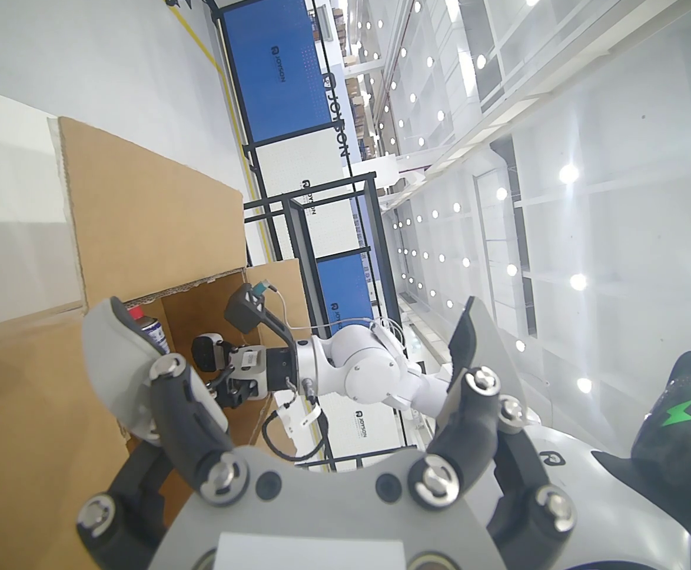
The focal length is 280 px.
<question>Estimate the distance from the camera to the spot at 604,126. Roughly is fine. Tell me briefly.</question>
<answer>It's about 314cm away.</answer>
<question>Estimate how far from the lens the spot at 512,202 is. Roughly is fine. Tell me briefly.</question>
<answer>Roughly 460cm from the viewpoint.</answer>
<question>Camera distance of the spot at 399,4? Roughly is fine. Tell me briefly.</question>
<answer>The spot at 399,4 sits about 446cm away.</answer>
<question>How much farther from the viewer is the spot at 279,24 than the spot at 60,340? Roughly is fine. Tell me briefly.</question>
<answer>The spot at 279,24 is 258cm farther back.</answer>
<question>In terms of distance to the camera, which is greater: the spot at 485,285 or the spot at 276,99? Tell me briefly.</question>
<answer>The spot at 485,285 is the more distant one.</answer>
